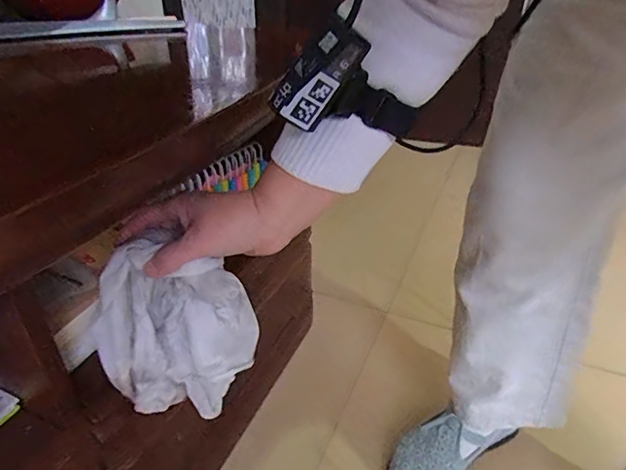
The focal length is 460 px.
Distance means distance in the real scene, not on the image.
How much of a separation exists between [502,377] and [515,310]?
11.4 centimetres

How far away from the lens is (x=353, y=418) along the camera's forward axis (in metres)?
0.752

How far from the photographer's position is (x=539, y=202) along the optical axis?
1.453 feet

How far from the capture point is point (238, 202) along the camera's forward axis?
1.178ft

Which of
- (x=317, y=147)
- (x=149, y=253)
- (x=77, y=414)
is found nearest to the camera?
(x=317, y=147)

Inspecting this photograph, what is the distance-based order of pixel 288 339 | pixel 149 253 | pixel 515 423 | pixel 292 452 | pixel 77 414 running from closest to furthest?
pixel 149 253
pixel 77 414
pixel 515 423
pixel 292 452
pixel 288 339

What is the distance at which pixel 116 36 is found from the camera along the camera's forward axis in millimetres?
646

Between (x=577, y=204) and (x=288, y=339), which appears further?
(x=288, y=339)

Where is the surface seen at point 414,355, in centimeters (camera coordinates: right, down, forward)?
(19.1, 22.6, 86.3)

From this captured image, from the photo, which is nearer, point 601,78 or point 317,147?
point 317,147

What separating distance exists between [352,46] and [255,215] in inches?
5.62

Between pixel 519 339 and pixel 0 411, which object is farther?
pixel 519 339

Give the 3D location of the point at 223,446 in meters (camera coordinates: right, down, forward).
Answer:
(-0.130, 0.307, 0.670)

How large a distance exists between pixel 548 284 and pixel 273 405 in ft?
1.532

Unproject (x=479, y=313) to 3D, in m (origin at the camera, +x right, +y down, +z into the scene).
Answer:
(0.196, 0.093, 0.543)

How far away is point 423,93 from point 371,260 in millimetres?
808

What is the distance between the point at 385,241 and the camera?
1165 mm

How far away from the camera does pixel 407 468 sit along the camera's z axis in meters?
0.636

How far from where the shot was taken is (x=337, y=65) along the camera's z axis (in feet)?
0.929

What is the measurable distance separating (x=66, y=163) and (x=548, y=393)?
834 mm

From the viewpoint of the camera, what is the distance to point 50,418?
0.414 m

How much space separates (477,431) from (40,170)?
792mm

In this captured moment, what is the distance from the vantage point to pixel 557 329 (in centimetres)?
55.4
